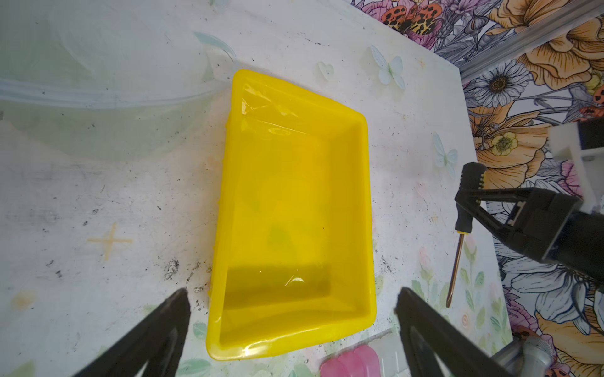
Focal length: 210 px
Operator: Of the two, pixel (75, 75) and pixel (406, 101), which one is farther back? Tell me briefly.
Robot: The more distant is pixel (406, 101).
Operator: Of the two, pixel (357, 35) and pixel (164, 223), which one is farther back? Tell me briefly.
Robot: The more distant is pixel (357, 35).
Operator: Of the two, pixel (334, 222) and pixel (218, 260), which one is farther back? Tell me briefly.
Robot: The more distant is pixel (334, 222).
Operator: Depth to pixel (187, 175), please. Tell me briefly.
Robot: Roughly 23.2 centimetres from the viewpoint.
Operator: dist pixel (187, 175) to pixel (75, 75)? Tell me briefly.
Robot: The distance is about 13.2 centimetres.
